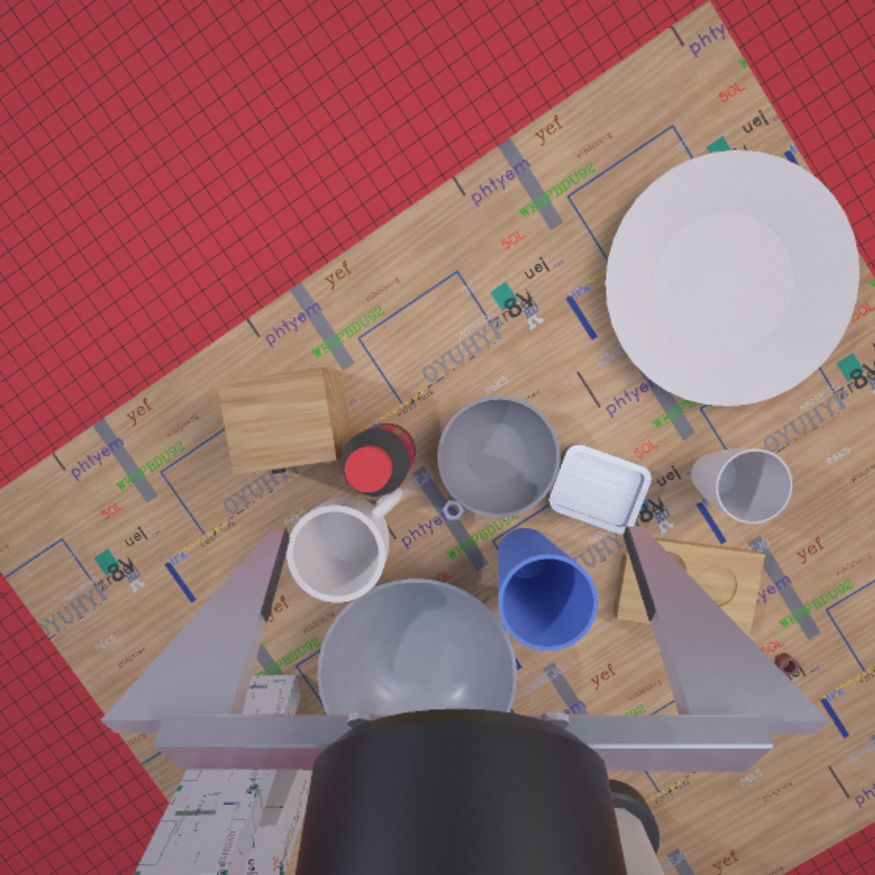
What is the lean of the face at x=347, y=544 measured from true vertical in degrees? roughly 90 deg
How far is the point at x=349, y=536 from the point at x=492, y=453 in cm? roughly 14.7 cm
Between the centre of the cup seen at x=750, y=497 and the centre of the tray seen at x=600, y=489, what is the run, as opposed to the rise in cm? roughly 10.1 cm
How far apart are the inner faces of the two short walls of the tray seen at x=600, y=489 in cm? roughly 6.5 cm
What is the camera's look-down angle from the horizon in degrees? roughly 85 deg
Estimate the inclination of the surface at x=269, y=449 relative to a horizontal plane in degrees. roughly 0 deg
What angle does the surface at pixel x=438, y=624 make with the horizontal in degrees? roughly 1 deg
